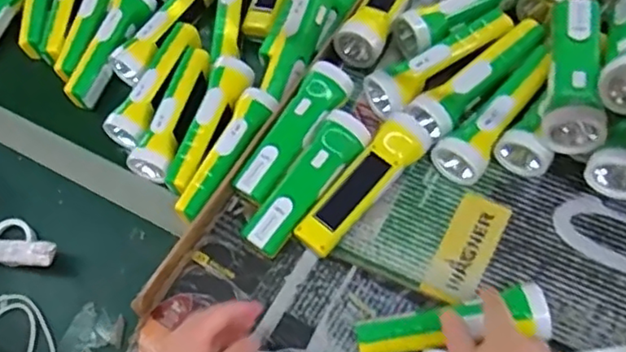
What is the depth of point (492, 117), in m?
0.621
